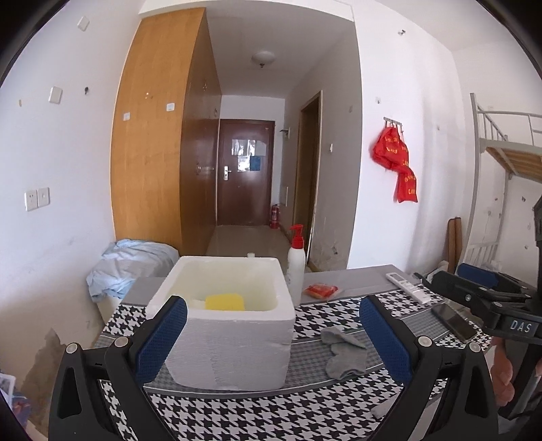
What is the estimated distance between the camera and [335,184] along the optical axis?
1778 mm

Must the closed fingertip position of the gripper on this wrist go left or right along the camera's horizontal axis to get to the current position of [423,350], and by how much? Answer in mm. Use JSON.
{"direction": "right", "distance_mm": 60}

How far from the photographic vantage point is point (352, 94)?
1311 millimetres

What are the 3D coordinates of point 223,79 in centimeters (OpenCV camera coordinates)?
(-76.6, -245.0, 252.3)

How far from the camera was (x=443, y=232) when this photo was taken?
173.0 centimetres

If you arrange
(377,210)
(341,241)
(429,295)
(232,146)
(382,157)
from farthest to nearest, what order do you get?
1. (232,146)
2. (341,241)
3. (377,210)
4. (382,157)
5. (429,295)

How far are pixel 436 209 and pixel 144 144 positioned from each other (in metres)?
2.625

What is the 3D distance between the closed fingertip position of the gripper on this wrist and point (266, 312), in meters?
0.109

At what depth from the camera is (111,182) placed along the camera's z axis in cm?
118.2

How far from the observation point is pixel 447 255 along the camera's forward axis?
1820 mm

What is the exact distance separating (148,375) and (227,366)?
20.9 cm

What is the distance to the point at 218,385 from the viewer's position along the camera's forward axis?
248 millimetres

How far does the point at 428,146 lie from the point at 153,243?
2472 millimetres

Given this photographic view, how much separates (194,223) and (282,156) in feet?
8.105

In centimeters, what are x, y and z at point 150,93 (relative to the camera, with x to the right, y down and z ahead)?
(-87.5, -102.2, 103.9)

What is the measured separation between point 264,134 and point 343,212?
270.1cm

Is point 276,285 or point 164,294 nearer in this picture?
point 164,294

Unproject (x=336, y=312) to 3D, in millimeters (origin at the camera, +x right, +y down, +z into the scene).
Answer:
(156, 188, 472)

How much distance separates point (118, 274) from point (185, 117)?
1.146 meters

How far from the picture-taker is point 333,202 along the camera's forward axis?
1.841 metres

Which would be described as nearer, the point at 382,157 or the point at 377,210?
the point at 382,157

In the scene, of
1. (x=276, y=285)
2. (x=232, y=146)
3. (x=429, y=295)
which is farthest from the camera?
(x=232, y=146)

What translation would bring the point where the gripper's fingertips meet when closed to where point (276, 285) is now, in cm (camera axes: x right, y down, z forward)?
(0.6, 3.4, 15.6)

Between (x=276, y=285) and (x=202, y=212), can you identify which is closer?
(x=276, y=285)

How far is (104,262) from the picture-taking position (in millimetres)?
1043

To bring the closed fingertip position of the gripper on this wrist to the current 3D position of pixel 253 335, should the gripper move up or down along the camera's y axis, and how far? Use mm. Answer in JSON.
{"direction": "down", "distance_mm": 78}

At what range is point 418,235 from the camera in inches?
65.23
